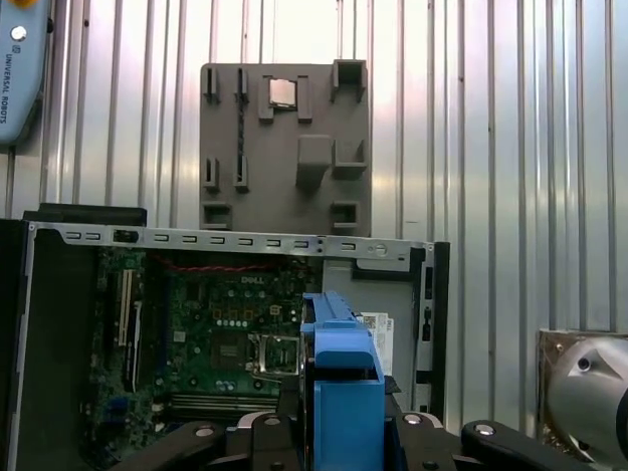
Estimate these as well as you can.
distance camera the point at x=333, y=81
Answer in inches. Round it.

Measured from the camera, the point at x=333, y=81 is 19 inches away.

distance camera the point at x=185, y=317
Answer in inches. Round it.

Measured from the camera, the point at x=185, y=317 is 18 inches away.

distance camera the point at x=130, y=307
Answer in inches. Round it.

Measured from the camera, the point at x=130, y=307 is 18 inches away.

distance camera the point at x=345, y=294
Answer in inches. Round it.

Measured from the camera, the point at x=345, y=294 is 13 inches away.

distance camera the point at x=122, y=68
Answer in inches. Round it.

Measured from the camera, the point at x=122, y=68 is 20 inches away.

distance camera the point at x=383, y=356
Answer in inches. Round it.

Measured from the camera, the point at x=383, y=356 is 13 inches away.

